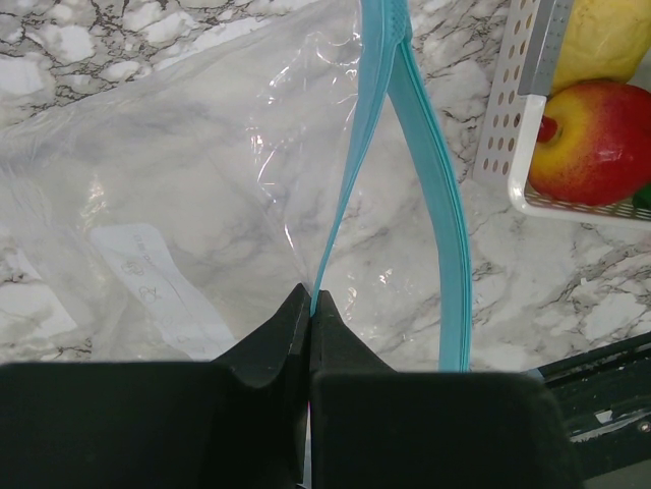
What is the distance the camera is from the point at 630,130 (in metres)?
0.210

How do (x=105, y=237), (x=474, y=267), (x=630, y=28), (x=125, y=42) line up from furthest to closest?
(x=474, y=267) → (x=105, y=237) → (x=125, y=42) → (x=630, y=28)

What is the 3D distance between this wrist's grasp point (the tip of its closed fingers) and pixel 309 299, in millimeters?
21

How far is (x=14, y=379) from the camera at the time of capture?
0.033 metres

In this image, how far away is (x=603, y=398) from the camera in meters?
0.385

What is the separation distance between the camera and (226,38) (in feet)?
0.867

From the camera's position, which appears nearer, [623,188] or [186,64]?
[623,188]

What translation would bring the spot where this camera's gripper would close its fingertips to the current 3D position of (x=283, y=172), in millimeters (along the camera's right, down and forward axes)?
(-27, -75, 144)

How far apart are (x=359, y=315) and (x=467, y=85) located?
19.5 centimetres

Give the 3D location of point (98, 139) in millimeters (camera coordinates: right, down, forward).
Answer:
(-161, -77, 276)

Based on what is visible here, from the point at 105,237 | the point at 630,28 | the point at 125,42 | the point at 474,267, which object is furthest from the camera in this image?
the point at 474,267

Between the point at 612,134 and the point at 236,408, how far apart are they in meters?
0.246

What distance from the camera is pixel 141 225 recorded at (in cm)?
29.5

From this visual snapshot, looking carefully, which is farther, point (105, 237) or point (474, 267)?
point (474, 267)

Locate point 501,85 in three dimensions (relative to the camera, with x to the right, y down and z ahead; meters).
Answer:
(0.117, -0.111, 0.266)

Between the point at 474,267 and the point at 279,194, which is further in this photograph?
the point at 474,267

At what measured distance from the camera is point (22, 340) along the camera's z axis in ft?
1.031

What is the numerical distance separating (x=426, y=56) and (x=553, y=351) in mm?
280

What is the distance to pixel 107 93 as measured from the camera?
268 millimetres

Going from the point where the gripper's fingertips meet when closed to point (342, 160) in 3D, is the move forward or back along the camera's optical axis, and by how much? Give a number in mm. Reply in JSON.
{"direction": "forward", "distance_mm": 145}

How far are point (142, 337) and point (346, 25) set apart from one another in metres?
0.281

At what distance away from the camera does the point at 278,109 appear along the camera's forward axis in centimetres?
28.0

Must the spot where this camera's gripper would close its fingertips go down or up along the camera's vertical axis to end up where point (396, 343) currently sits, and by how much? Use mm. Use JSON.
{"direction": "down", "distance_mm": 63}

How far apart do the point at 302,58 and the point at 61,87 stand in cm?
16.3

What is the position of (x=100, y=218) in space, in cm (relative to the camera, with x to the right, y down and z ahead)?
(-16.8, -2.3, 29.2)

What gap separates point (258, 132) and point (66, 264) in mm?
177

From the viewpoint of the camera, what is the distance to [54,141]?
27.4 centimetres
